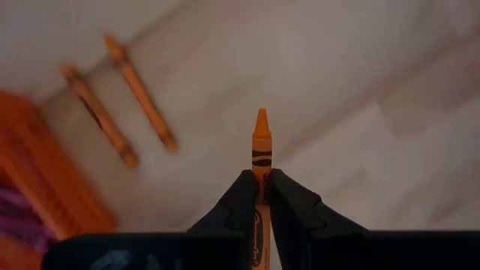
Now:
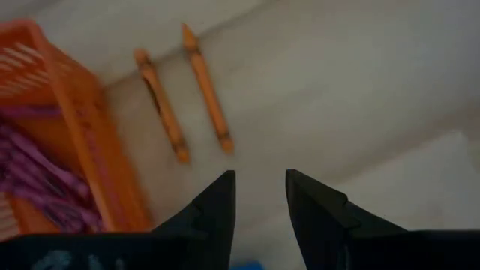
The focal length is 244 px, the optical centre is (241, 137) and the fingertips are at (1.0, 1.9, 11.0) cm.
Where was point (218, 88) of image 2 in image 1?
[153, 94]
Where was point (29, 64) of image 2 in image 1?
out of view
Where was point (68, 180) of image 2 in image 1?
[18, 201]
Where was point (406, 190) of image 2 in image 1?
[341, 161]
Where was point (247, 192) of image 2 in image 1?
[198, 184]
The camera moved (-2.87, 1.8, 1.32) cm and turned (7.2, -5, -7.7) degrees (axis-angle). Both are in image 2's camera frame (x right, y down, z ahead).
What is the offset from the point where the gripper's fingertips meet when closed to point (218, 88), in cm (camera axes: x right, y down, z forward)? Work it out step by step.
Match in image 1: (153, 94)
Lens distortion: small
Without the rotation = (153, 94) rotated by (-7.2, 5, 7.7) degrees = (182, 116)
Disparity in x = 182 - 218 = -36 px
Pixels from centre = 182 - 241 = -59 px
Depth = (focal length * move right - pixels from centre * move ahead) / disparity = (244 * (-2.87) - (-59) * 1.32) / (-36) = (-700.28 - (-77.88)) / (-36) = -622.4 / (-36) = 17.3 cm
Right of the camera = (x - centre x) * depth / focal length = (218 - 241) * 17.3 / 244 = -1.6 cm
Down from the camera = (y - centre y) * depth / focal length = (88 - 137) * 17.3 / 244 = -3.5 cm
Offset = (right, down, depth) - fingertips = (-1.6, -3.5, 17.3) - (1.0, 1.9, 11.0) = (-2.6, -5.4, 6.3) cm
Between the fingers? no
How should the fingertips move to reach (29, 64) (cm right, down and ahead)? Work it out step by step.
Match in image 1: out of view, so can't triangulate
Estimated depth: about 13.9 cm
Right of the camera: about -12.3 cm
Down from the camera: about -4.2 cm
Offset = (right, down, depth) - fingertips = (-12.3, -4.2, 13.9) - (1.0, 1.9, 11.0) = (-13.3, -6.1, 2.9) cm
Between the fingers? no
